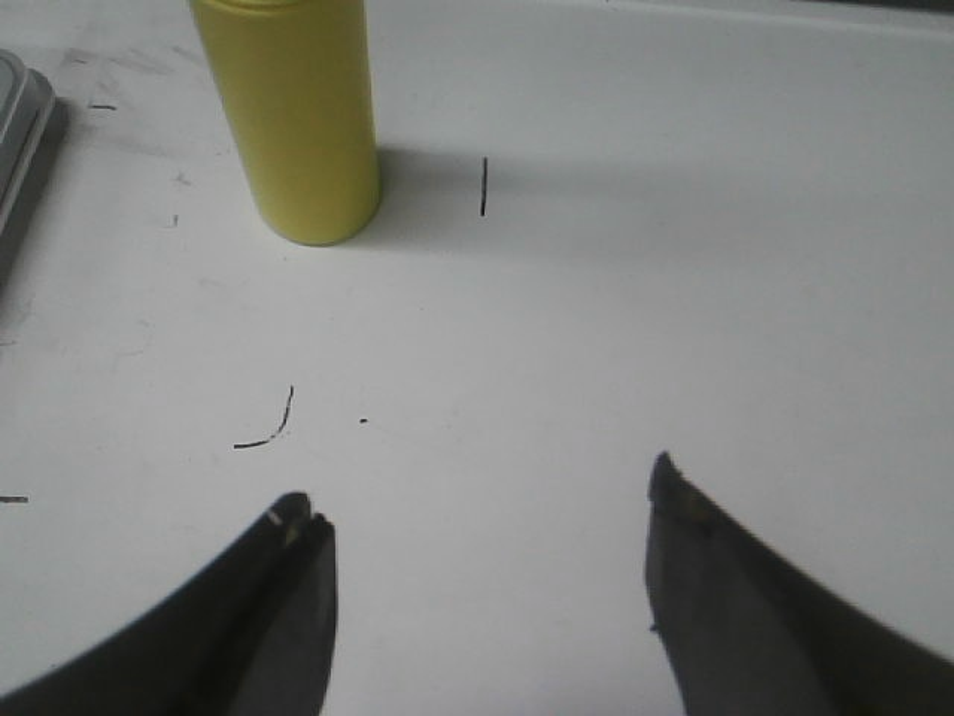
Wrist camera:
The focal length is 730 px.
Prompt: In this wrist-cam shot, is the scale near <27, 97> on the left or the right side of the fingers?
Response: Left.

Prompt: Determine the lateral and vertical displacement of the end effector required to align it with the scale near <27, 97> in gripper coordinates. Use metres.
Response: Left 0.219 metres, then up 0.055 metres.

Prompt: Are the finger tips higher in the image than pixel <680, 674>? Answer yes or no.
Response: Yes.

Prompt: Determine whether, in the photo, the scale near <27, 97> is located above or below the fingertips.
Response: Above.

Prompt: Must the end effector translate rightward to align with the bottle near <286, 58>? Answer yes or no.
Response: No.

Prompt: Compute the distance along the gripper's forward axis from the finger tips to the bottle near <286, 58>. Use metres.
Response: About 0.184 metres.

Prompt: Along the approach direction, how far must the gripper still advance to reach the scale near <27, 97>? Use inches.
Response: About 10.8 inches.

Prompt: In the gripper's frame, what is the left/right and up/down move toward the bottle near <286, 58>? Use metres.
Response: Left 0.071 metres, then up 0.072 metres.

